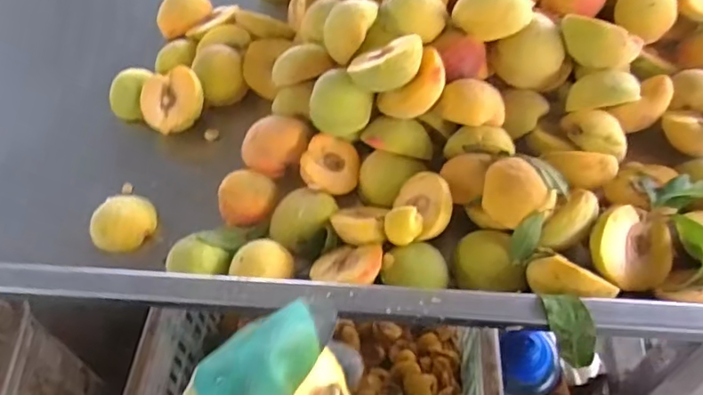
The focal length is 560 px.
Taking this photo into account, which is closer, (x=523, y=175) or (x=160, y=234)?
(x=523, y=175)

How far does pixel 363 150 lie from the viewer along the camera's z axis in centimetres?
53.2

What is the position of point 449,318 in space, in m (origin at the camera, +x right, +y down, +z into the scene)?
(0.069, 0.084, 0.393)

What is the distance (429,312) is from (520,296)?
65 millimetres

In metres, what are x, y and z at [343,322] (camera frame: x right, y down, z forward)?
(-0.011, 0.170, 0.765)

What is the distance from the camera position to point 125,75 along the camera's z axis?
597 mm

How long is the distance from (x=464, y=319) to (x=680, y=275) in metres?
0.179

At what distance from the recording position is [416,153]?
508 millimetres

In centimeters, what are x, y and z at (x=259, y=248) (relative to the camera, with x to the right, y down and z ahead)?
(-7.6, 4.2, 46.3)

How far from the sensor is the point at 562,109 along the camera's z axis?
0.523 m

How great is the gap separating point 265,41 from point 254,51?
1.9 centimetres

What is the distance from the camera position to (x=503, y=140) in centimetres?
49.0

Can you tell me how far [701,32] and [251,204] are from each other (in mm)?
465

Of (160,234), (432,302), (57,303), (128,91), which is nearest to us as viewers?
(432,302)

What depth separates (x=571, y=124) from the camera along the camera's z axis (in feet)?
1.653

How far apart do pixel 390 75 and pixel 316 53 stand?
4.73 inches

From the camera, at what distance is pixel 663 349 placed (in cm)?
56.1

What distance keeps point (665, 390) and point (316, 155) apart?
418mm

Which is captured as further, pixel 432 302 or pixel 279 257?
pixel 279 257

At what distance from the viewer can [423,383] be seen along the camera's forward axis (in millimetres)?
647

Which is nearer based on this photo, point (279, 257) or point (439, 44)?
point (279, 257)

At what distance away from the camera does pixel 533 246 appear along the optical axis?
0.433 m

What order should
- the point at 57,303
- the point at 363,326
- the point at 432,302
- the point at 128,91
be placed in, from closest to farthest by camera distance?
1. the point at 432,302
2. the point at 128,91
3. the point at 363,326
4. the point at 57,303
